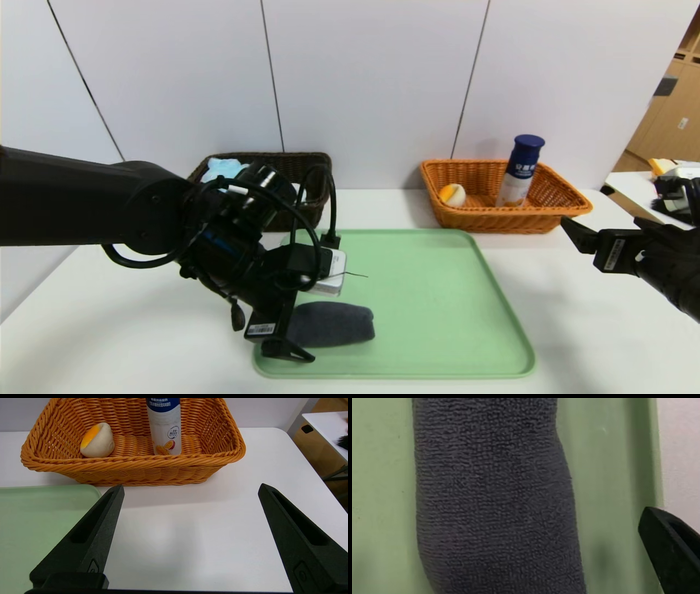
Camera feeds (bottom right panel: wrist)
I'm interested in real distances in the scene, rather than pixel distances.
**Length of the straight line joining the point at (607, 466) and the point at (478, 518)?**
Approximately 66 mm.

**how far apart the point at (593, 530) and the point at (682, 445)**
Approximately 48 mm.

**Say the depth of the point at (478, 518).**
Approximately 123 mm.

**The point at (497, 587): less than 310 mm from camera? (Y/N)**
Y.

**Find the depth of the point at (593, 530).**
Approximately 168 mm.

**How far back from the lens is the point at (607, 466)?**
Approximately 166 mm.

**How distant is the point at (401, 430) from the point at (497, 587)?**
Approximately 83 mm.

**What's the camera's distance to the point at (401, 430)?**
Approximately 166 mm.

